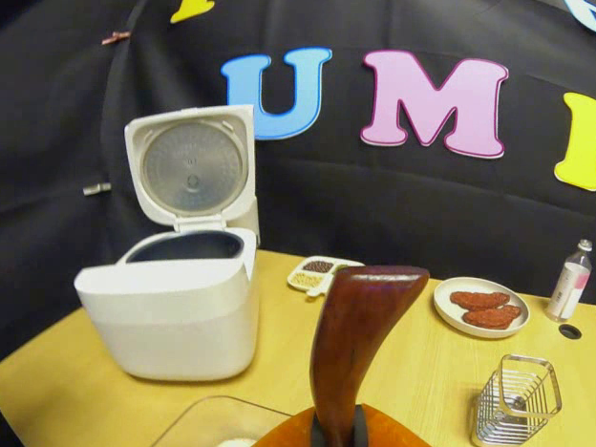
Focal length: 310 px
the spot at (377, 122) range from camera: 71.4cm
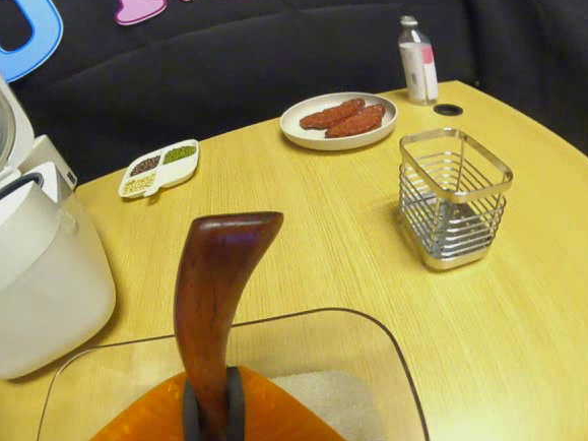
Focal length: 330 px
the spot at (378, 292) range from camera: 27.5cm
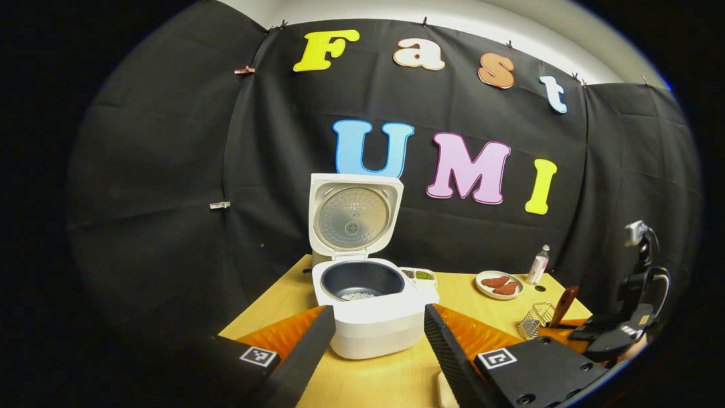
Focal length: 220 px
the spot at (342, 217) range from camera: 53.3cm
